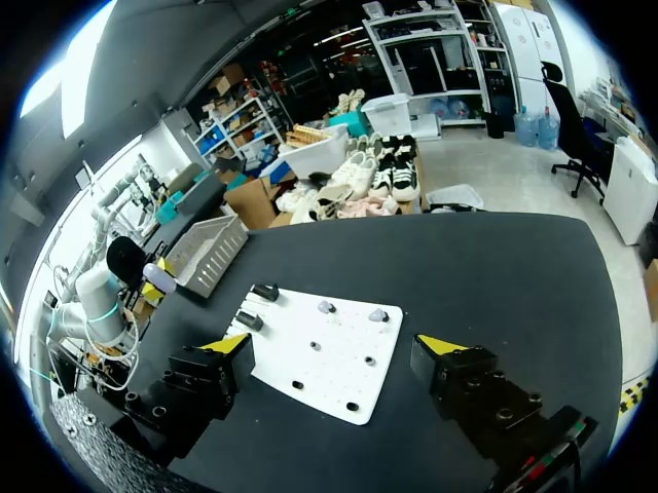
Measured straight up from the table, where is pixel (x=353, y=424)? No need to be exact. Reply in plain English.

Its height is 0 cm.

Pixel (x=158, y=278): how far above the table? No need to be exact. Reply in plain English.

It's 20 cm up.

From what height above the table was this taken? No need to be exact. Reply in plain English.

It's 27 cm up.

